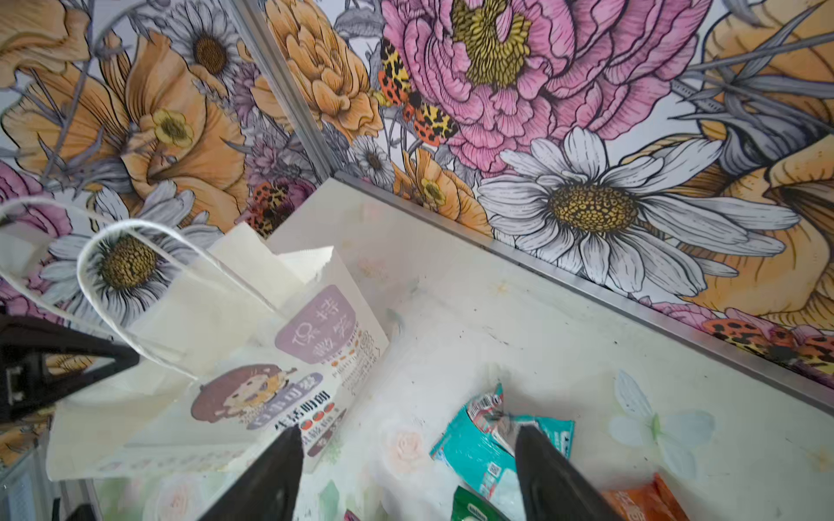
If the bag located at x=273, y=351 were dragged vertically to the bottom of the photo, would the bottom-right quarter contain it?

No.

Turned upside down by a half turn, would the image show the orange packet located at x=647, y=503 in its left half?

Yes.

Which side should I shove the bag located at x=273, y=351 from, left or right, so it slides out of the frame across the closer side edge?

Right.

